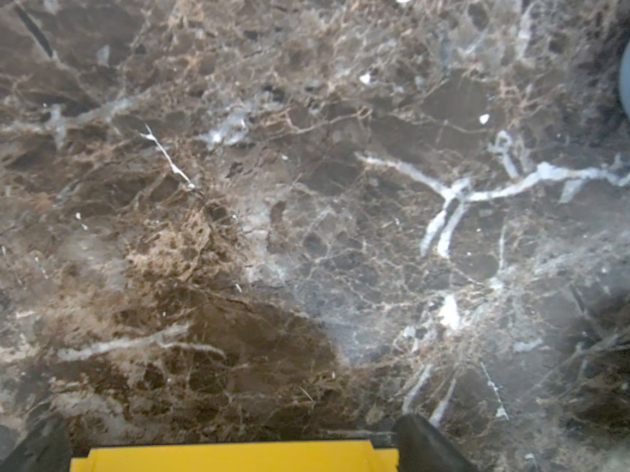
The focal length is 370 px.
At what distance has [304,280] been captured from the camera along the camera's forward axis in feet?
0.485

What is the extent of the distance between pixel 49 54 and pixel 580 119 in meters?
0.213

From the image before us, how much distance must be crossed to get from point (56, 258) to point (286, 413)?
10.7 centimetres

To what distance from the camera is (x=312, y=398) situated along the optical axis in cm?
15.8

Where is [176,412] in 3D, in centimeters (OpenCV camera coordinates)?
(-5.4, 6.5, 13.5)

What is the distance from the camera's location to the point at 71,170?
10.8cm

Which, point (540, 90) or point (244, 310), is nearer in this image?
point (244, 310)

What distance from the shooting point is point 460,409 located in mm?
189

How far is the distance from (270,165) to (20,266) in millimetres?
94

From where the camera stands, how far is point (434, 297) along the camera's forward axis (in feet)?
0.567

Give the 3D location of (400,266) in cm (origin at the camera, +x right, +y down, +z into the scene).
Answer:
(3.3, 1.2, 16.4)

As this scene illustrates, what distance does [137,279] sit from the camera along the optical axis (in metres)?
0.122

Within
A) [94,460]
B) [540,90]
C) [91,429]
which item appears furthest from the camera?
[540,90]

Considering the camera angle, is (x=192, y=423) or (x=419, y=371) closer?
(x=192, y=423)

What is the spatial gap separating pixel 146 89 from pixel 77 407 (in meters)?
0.111

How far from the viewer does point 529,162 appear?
180 mm

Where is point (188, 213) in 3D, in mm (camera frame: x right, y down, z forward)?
(-46, -8, 126)

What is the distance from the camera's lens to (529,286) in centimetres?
19.2

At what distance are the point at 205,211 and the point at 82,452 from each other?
0.320 ft

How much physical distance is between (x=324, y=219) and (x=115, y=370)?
96mm

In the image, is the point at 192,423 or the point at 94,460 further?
the point at 192,423

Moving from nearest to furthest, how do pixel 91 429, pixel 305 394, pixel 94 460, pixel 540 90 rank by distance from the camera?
1. pixel 94 460
2. pixel 91 429
3. pixel 305 394
4. pixel 540 90

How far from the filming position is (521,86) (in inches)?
6.78
